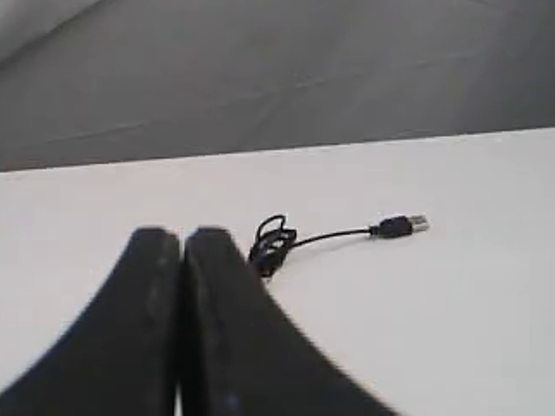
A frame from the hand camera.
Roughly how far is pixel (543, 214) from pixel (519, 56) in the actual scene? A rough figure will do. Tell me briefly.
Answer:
Estimated: 34 cm.
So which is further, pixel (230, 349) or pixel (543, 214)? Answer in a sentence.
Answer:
Pixel (543, 214) is farther.
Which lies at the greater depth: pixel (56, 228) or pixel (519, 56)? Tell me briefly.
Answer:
Probably pixel (519, 56).
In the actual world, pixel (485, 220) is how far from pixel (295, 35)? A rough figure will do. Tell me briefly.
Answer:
Straight line: 38 cm.
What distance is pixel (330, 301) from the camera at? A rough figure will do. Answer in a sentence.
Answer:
Pixel (330, 301) sits about 57 cm away.
